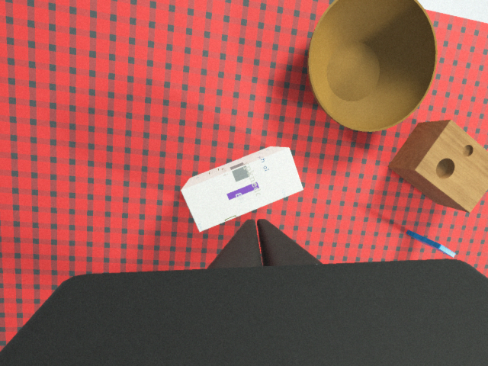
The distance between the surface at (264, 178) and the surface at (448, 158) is 27.5 centimeters.
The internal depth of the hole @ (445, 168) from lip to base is 1.0 centimeters.
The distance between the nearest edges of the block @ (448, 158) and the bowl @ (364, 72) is 5.0 centimeters.
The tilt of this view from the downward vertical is 12 deg.
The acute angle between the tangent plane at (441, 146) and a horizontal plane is 0 deg.
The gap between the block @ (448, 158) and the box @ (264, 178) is 17.6 centimeters.
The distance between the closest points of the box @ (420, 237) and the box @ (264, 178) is 24.2 centimeters.
